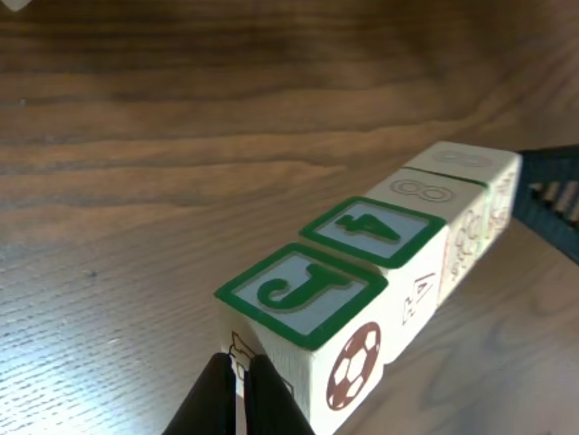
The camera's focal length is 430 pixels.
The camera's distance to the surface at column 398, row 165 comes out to 305 mm.
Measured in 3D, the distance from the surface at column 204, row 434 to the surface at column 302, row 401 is 32 mm.
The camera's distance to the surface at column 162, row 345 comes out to 216 mm.
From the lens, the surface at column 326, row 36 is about 252 mm away.
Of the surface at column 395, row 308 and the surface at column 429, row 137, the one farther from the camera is the surface at column 429, row 137.
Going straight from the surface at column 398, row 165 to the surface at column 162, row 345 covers 194 mm.
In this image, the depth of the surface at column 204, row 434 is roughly 59 mm.
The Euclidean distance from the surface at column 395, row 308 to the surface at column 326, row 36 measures 194 mm.
